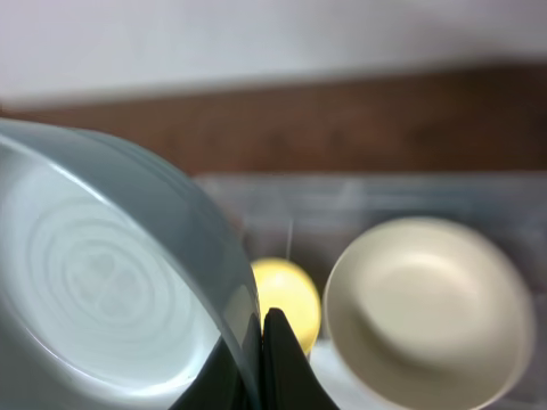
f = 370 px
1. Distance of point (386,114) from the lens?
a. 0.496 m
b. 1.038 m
a
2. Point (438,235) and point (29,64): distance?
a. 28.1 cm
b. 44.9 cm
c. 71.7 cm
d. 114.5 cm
c
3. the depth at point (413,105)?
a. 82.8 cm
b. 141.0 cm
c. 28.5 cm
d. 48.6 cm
d
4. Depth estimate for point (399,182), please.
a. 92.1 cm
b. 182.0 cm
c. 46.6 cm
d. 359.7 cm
c
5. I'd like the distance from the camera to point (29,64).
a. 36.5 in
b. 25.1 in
b
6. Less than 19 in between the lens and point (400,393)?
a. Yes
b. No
a
